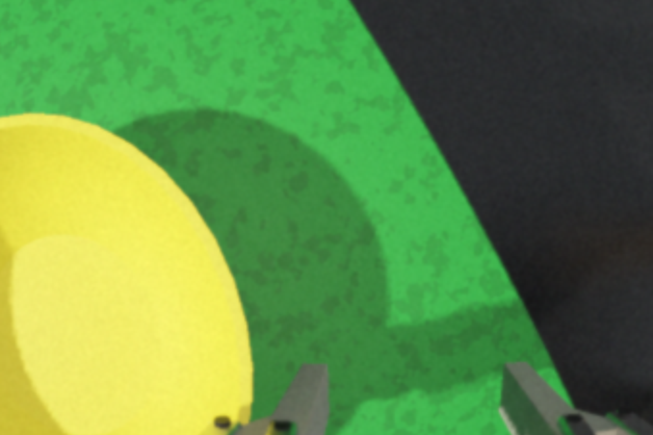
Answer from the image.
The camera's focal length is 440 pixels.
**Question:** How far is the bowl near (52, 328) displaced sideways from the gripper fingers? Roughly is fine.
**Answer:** 12 cm left

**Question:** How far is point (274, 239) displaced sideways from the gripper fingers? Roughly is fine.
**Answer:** 5 cm left

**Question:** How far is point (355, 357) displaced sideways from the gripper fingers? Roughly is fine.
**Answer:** 2 cm left

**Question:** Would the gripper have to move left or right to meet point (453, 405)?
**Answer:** right

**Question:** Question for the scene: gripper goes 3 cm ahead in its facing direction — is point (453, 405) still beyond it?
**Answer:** no

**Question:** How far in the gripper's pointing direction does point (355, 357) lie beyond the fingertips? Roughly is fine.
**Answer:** approximately 1 cm

